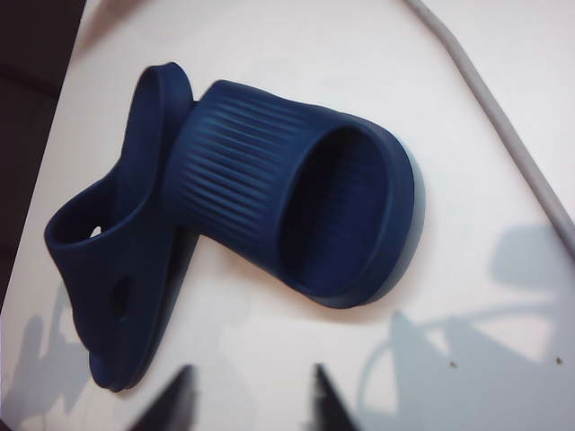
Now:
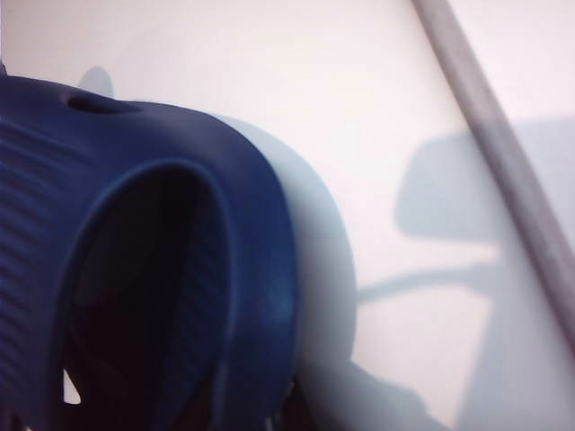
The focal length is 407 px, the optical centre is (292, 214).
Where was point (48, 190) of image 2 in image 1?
[267, 143]
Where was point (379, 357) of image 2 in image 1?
[436, 222]
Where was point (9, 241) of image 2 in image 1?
[247, 167]
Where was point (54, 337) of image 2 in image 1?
[276, 209]
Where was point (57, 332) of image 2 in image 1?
[277, 207]
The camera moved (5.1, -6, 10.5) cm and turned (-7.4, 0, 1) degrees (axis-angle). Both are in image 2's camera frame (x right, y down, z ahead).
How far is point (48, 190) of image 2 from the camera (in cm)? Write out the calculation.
Match in image 1: (267, 143)
Lens distortion: small
Corrected for the turn = (267, 143) rotated by (7.4, 0, -1) degrees = (264, 88)
Shift in x = 264 - 48 = 216 px
Pixels from centre = 264 - 292 = -28 px
Depth = (focal length × move right - pixels from centre × move ahead) / shift = (407 × 5.1 - (-28) × 10.5) / 216 = (2075.7 - (-294)) / 216 = 2369.7 / 216 = 11.0 cm
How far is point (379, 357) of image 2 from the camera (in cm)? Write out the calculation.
Match in image 1: (436, 222)
Lens distortion: small
Corrected for the turn = (436, 222) rotated by (7.4, 0, -1) degrees = (437, 167)
Shift in y = 167 - 357 = -190 px
Pixels from centre = 167 - 214 = -47 px
Depth = (focal length × move down - pixels from centre × move ahead) / shift = (407 × (-6) - (-47) × 10.5) / (-190) = (-2442 - (-493.5)) / (-190) = -1948.5 / (-190) = 10.3 cm
